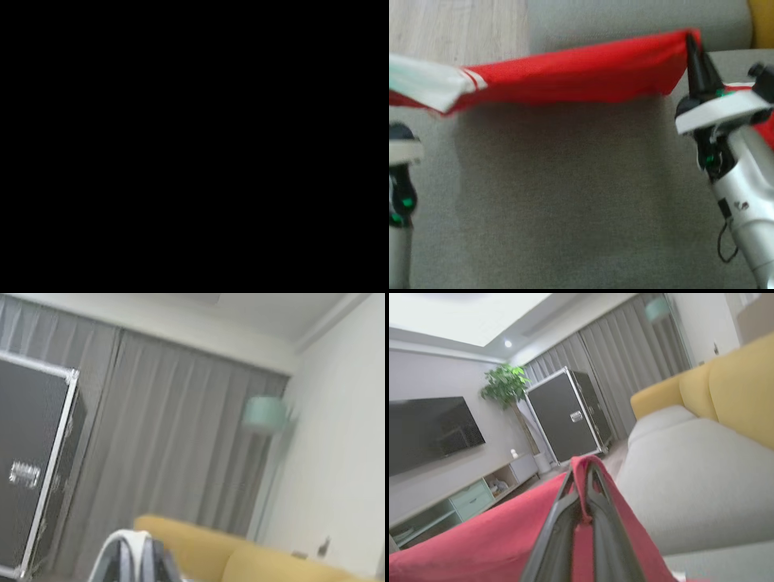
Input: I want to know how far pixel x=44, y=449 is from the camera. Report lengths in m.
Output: 2.47 m
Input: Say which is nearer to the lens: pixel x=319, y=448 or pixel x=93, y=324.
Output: pixel x=319, y=448
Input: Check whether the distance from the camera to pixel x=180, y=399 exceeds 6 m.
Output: no
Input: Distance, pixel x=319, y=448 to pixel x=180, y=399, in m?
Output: 1.32 m
